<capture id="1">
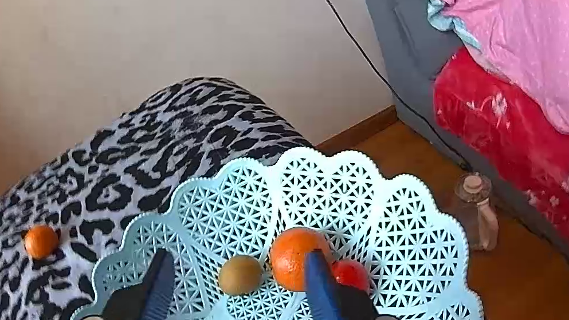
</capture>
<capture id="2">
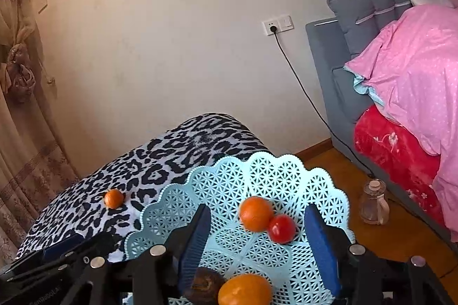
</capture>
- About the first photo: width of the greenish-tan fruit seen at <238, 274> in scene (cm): 3
